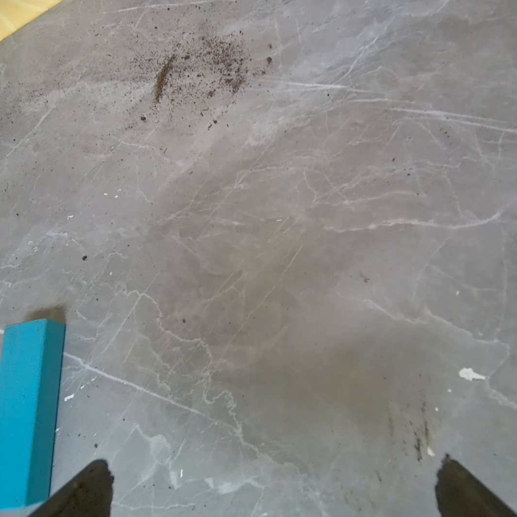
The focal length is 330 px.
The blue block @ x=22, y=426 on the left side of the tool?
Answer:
yes
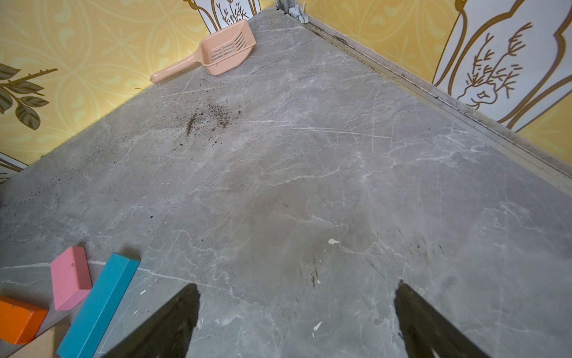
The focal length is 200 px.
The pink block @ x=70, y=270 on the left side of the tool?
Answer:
yes
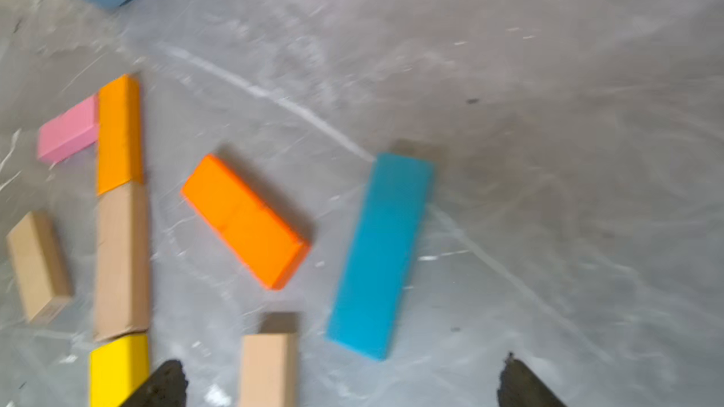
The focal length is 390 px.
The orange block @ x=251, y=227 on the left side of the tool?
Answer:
yes
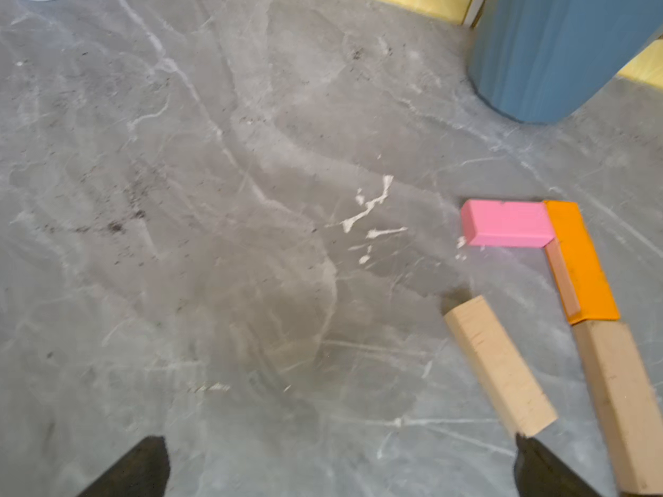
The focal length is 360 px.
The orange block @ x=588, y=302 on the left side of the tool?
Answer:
no
